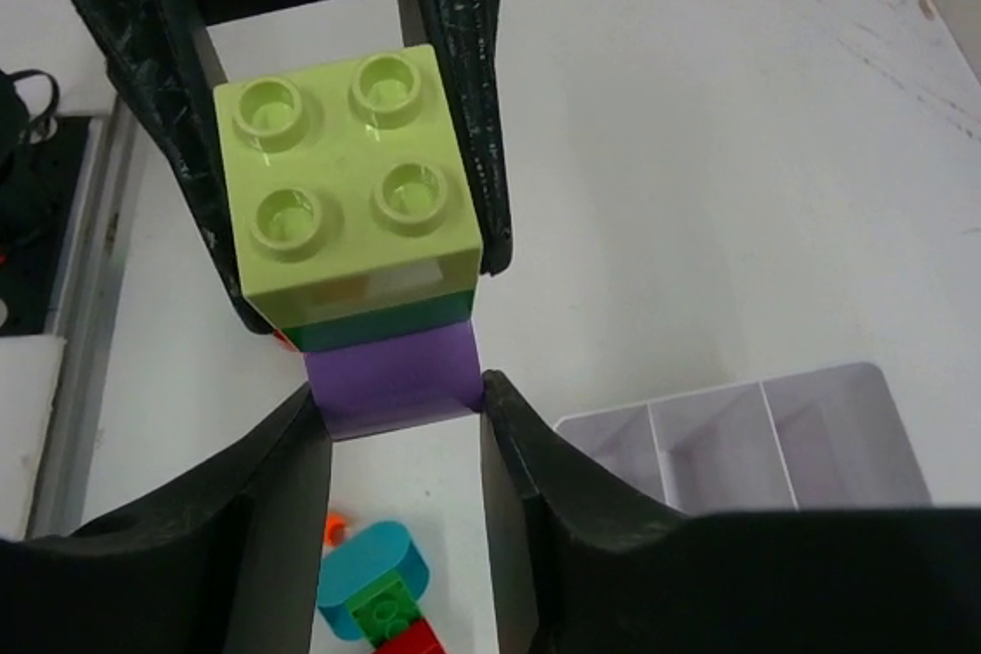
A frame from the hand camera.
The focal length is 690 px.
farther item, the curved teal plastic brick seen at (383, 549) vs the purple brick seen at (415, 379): curved teal plastic brick
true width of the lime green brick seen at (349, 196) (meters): 0.031
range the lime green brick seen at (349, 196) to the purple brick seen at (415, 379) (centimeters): 4.7
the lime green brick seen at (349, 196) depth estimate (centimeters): 9.1
